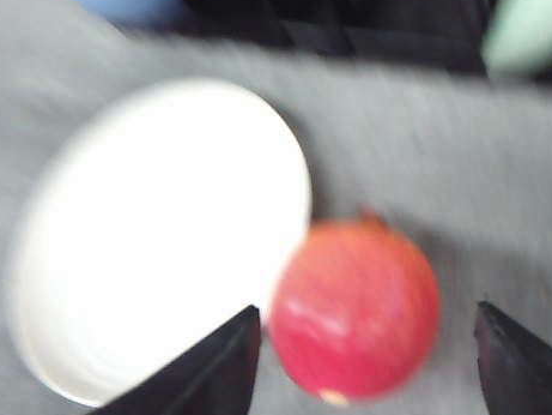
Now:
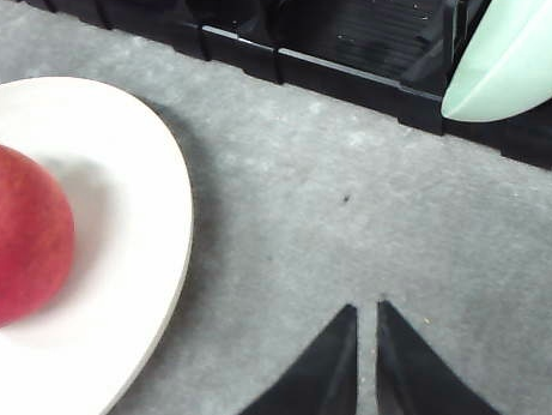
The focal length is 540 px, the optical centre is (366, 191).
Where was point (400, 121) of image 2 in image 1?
[450, 74]
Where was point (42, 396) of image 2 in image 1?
[222, 313]
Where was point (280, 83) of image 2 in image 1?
[351, 61]
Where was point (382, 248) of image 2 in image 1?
[451, 177]
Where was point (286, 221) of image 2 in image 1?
[374, 168]
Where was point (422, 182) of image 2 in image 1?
[476, 122]
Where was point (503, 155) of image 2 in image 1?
[539, 90]
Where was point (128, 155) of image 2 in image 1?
[247, 136]
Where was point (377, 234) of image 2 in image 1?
[446, 167]
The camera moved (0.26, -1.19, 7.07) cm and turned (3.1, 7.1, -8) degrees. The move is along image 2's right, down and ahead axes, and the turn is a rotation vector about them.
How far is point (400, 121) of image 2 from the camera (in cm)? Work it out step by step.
Match in image 1: (450, 74)
Lens distortion: small
Without the rotation = (450, 74) rotated by (-3.1, -7.1, 8) degrees = (395, 113)
Shift in y = 113 - 121 = -8 px, too small to triangulate
Estimated depth: about 26.0 cm
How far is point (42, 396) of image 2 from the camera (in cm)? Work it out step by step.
Match in image 1: (222, 313)
Lens distortion: small
Without the rotation = (222, 313) rotated by (-3.1, -7.1, 8) degrees = (126, 323)
Shift in x = 126 - 42 = 84 px
Pixels from centre = 126 - 366 = -240 px
Depth = (focal length * move right - pixels from centre * move ahead) / shift = (540 * 0.26 - (-240) * 7.07) / 84 = (140.4 - (-1696.8)) / 84 = 1837.2 / 84 = 21.9 cm
